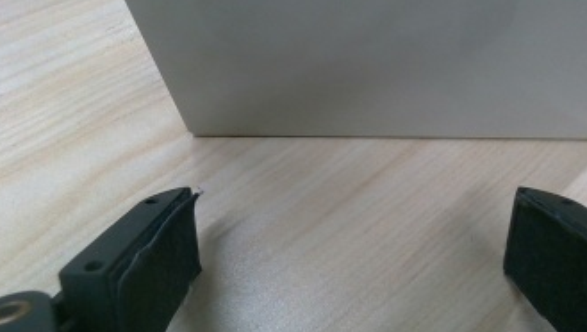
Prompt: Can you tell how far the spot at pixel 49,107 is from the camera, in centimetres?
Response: 14.1 cm.

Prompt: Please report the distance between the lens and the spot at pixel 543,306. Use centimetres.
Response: 7.8 cm.

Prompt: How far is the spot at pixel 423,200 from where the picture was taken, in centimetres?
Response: 11.7 cm.

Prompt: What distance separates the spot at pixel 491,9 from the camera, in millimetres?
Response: 90 mm.

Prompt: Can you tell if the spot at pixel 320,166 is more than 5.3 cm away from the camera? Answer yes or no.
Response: Yes.

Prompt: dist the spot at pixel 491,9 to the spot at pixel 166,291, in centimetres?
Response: 9.5 cm.

